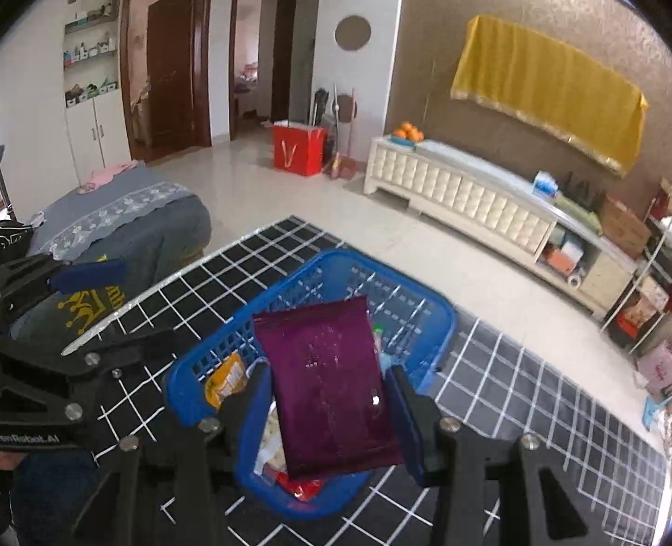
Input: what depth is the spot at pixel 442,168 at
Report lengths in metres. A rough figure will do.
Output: 1.40 m or so.
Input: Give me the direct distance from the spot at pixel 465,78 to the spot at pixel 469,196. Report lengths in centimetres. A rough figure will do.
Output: Looks like 74 cm.
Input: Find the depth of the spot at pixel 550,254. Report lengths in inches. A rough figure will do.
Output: 48 in or so.
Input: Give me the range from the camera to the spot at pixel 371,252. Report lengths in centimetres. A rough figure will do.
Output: Approximately 132 cm.
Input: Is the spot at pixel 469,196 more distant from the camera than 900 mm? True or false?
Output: true
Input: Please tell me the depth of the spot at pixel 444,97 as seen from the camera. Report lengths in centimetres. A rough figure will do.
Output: 146 cm, roughly.
